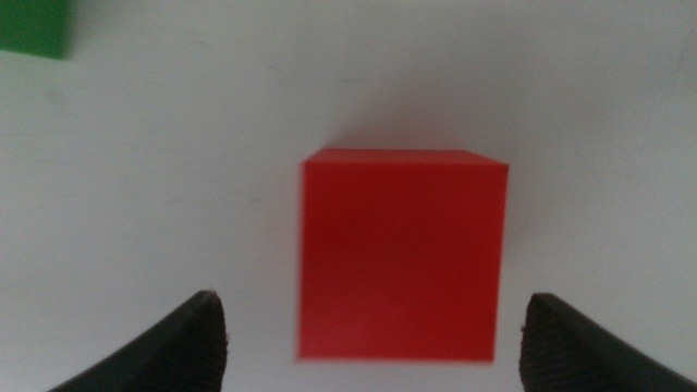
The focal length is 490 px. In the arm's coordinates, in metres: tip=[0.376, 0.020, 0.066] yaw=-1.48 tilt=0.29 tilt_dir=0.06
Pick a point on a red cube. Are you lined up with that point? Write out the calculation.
Red cube: at (403, 207)
Where the gripper would land: (371, 331)
Gap right in the picture ≈ 0.007 m
Gap up in the picture ≈ 0.031 m
Picture right, in the arm's axes = (cos(yaw), sin(yaw)) = (cos(-1.48), sin(-1.48)) = (0.091, -0.996)
Picture up, in the arm's axes = (-sin(yaw), cos(yaw)) = (0.996, 0.091)
Move = gap right × picture right + gap up × picture up = 0.007 × (0.091, -0.996) + 0.031 × (0.996, 0.091) = (0.032, -0.004) m
Goal = tip + move = (0.376, 0.020) + (0.032, -0.004) = (0.408, 0.016) m
Distance to move = √(0.032² + (-0.004)²) = 0.032 m
Lined up (within 0.02 m)? 0.032 ≥ 0.02, so no
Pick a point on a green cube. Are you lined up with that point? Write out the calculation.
Green cube: at (35, 20)
Where the gripper would land: (371, 331)
Gap right in the picture ≈ -0.099 m
Gap up in the picture ≈ 0.084 m
Picture right, in the arm's axes = (cos(yaw), sin(yaw)) = (cos(-1.48), sin(-1.48)) = (0.091, -0.996)
Picture up, in the arm's axes = (-sin(yaw), cos(yaw)) = (0.996, 0.091)
Move = gap right × picture right + gap up × picture up = -0.099 × (0.091, -0.996) + 0.084 × (0.996, 0.091) = (0.075, 0.106) m
Goal = tip + move = (0.376, 0.020) + (0.075, 0.106) = (0.451, 0.126) m
Distance to move = √(0.075² + 0.106²) = 0.130 m
Lined up (within 0.02 m)? 0.130 ≥ 0.02, so no
